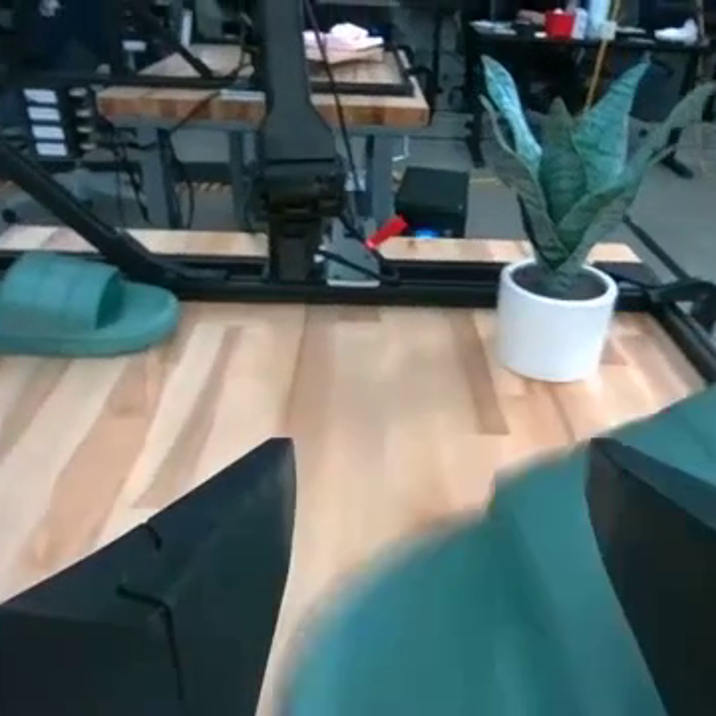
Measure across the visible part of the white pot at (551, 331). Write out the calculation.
Actual span ≈ 9.4 cm
Edge pixels: (497, 314), (610, 329)
Span in the image = √((610 − 497)² + (329 − 314)²) = 114 px
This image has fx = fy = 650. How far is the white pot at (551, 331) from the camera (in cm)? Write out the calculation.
Distance from the camera = focal length × actual span ÷ span in the image = 650 × 9.4 ÷ 114 = 53.6 cm
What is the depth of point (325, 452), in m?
0.46
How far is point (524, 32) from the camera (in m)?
3.96
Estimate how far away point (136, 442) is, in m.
0.46
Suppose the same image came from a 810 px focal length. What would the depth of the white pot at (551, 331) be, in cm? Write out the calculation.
Distance from the camera = focal length × actual span ÷ span in the image = 810 × 9.4 ÷ 114 = 66.8 cm
